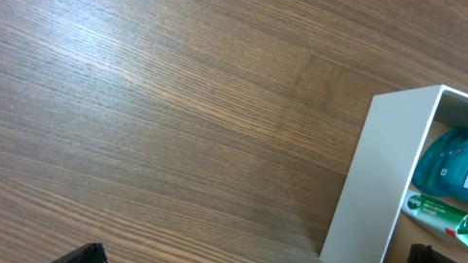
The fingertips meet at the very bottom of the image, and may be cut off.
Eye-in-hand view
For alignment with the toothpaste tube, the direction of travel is right.
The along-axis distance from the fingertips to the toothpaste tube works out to 0.148 meters.
